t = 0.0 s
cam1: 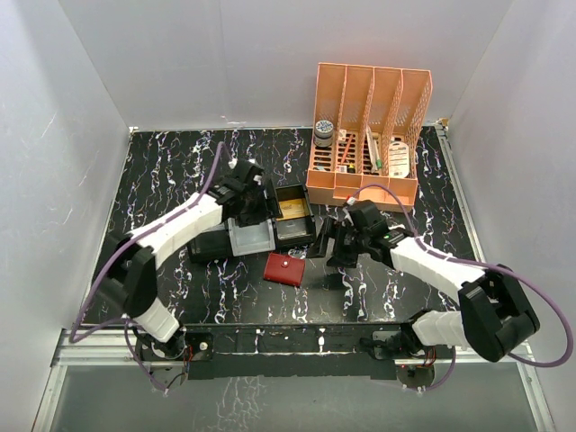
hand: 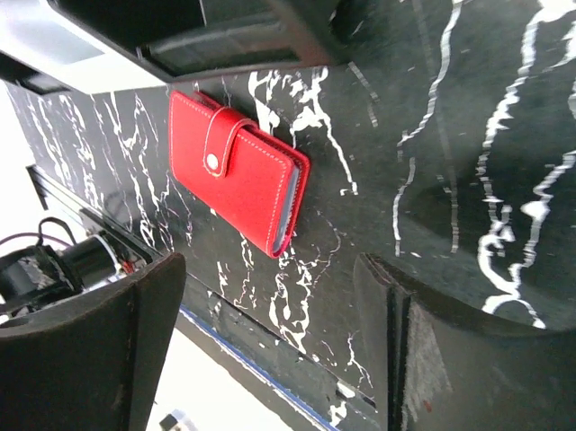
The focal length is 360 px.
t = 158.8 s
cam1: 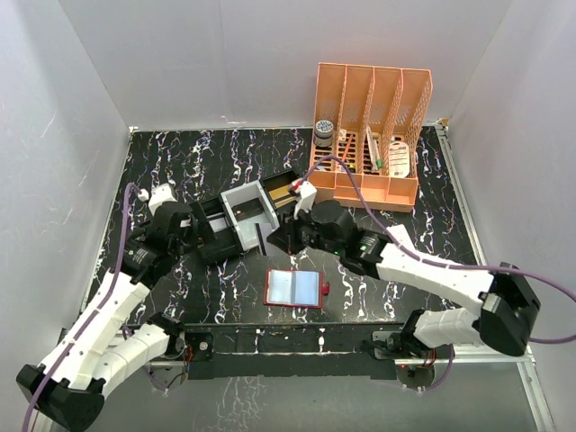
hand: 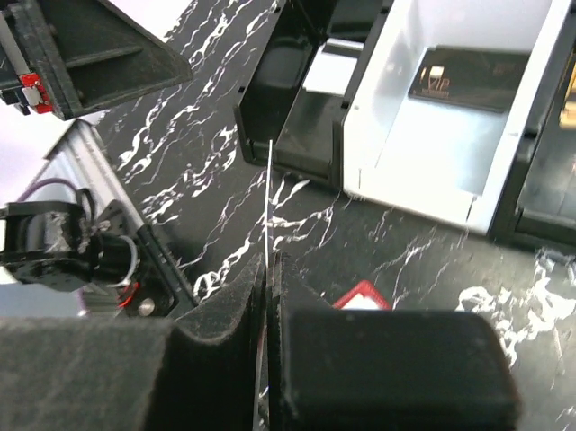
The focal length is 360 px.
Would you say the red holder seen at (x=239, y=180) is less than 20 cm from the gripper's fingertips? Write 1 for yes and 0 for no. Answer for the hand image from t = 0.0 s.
1
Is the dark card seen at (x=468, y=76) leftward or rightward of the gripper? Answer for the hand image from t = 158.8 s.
Right.
